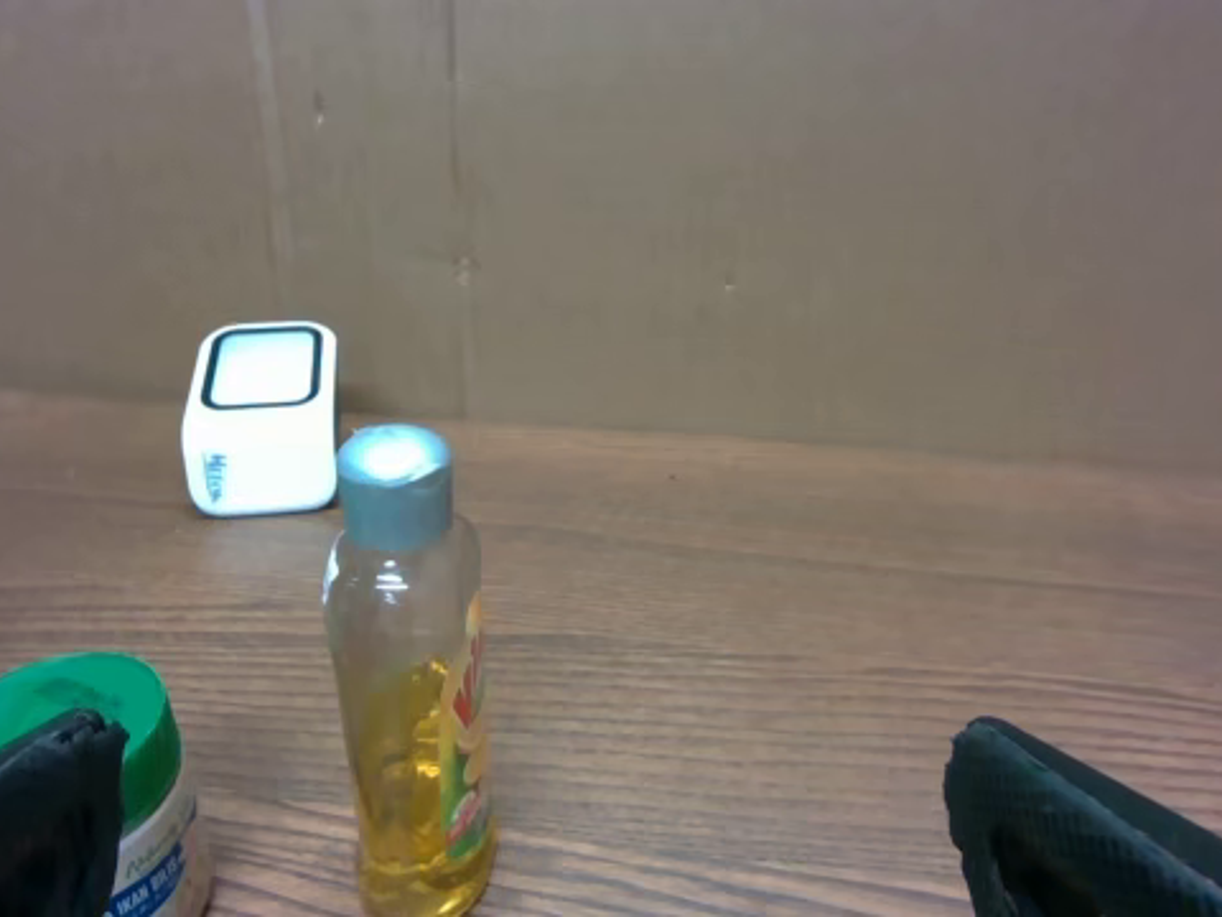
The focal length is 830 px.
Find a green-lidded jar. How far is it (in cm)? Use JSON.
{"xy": [108, 683], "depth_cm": 25.3}
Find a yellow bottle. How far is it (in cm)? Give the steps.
Position in the image: (400, 574)
Edge pixels: (336, 675), (481, 667)
Size in pixels = √((481 − 336)² + (675 − 667)²) = 145 px
Real size ≈ 4.2 cm
Depth = focal length × real size ÷ size in pixels = 830 × 4.2 ÷ 145 = 24.0 cm
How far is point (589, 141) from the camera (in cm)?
55.8
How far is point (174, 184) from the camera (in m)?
0.62
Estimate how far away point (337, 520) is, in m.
0.51
